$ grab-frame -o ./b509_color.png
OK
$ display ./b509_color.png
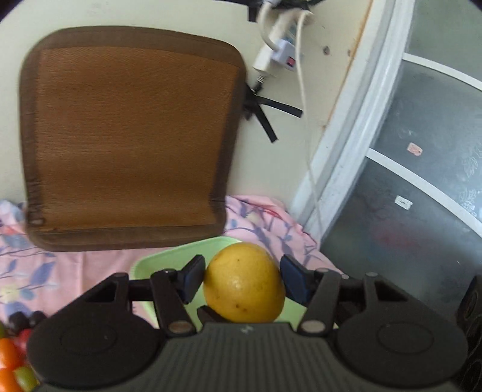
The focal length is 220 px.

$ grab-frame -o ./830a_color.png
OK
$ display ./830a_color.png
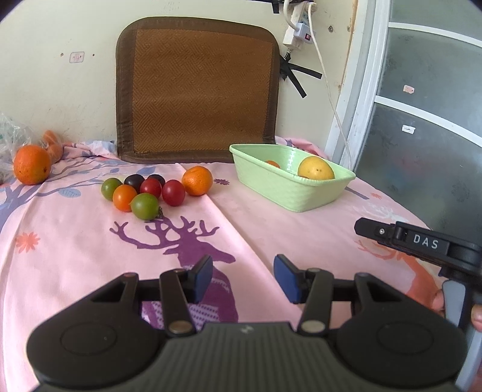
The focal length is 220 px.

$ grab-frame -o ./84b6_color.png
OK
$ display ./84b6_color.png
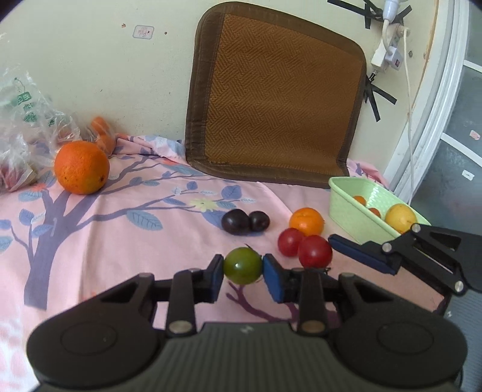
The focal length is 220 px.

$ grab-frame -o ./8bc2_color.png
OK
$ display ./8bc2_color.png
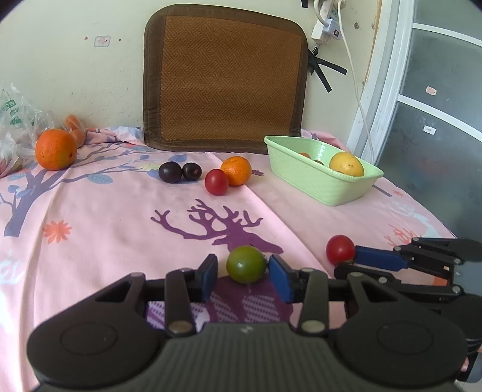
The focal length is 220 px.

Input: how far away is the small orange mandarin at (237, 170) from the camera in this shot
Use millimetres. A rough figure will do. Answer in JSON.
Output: {"answer_mm": 277}
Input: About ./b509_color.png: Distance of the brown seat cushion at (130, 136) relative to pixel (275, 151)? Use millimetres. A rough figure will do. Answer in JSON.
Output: {"answer_mm": 318}
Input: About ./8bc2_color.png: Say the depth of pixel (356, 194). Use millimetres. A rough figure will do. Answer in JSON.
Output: {"answer_mm": 317}
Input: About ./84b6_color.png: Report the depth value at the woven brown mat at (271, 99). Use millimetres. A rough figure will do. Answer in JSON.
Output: {"answer_mm": 390}
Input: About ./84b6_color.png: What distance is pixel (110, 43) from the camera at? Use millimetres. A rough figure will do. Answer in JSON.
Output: {"answer_mm": 244}
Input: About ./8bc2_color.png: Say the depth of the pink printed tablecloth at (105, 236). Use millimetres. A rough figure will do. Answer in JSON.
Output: {"answer_mm": 166}
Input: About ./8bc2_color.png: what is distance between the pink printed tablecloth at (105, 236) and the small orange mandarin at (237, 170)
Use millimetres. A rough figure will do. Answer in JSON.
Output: {"answer_mm": 171}
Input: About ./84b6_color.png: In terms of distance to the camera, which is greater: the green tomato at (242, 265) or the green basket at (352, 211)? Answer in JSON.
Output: {"answer": "green basket"}
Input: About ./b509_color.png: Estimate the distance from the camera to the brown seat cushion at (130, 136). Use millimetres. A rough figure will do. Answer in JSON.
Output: {"answer_mm": 299}
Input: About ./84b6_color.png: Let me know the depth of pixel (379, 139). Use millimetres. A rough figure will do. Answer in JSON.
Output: {"answer_mm": 563}
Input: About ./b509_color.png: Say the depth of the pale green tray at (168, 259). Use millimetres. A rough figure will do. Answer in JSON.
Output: {"answer_mm": 253}
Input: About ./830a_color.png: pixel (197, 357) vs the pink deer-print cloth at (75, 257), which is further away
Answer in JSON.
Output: {"answer": "pink deer-print cloth at (75, 257)"}
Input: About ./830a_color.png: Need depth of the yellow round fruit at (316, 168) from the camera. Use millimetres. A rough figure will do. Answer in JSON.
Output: {"answer_mm": 328}
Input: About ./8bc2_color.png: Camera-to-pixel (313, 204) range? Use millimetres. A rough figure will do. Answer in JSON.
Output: {"answer_mm": 293}
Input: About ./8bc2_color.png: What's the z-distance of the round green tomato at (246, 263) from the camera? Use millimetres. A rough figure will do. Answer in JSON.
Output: {"answer_mm": 146}
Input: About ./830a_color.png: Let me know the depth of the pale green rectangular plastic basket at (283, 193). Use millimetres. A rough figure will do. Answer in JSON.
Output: {"answer_mm": 294}
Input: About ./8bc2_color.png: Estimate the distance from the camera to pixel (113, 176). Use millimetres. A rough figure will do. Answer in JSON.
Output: {"answer_mm": 254}
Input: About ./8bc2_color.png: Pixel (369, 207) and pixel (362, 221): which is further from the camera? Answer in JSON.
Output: {"answer": "pixel (369, 207)"}
